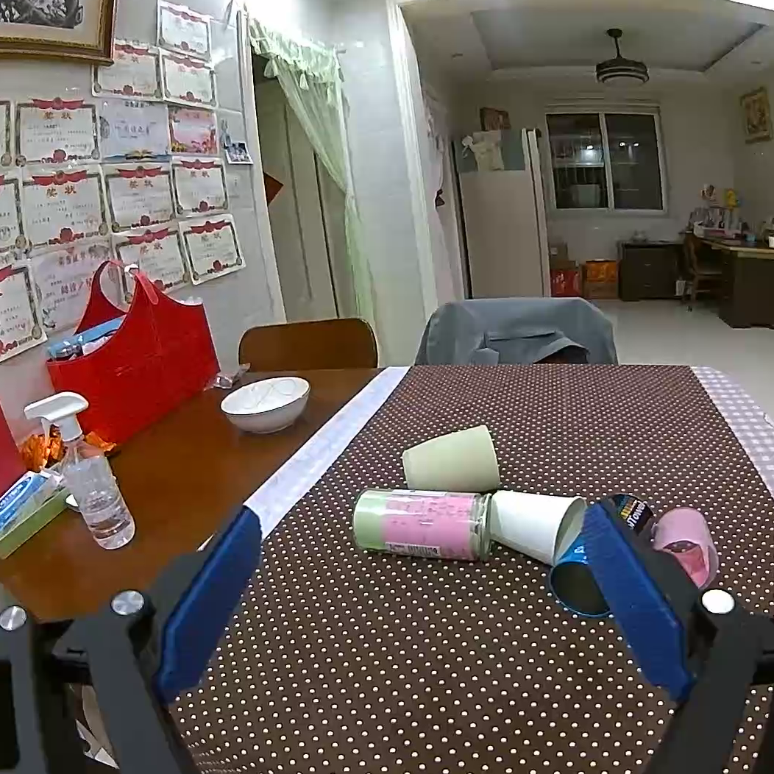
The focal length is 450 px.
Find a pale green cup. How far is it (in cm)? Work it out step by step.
Position in the image: (453, 459)
Edge pixels: (404, 477), (495, 456)
Size in pixels = sqrt((495 - 404)^2 + (477 - 456)^2) = 93 px
Physical size: about 10.6 cm
Distance from the camera = focal length * physical size / size in pixels = 450 * 10.6 / 93 = 51.3 cm
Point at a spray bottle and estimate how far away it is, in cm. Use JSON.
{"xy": [93, 483], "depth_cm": 46.1}
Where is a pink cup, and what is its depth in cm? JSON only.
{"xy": [685, 546], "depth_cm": 32.4}
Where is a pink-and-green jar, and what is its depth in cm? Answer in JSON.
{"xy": [420, 524], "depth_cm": 41.8}
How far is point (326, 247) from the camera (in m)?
2.459
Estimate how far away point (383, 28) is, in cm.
202.7
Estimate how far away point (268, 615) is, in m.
0.377
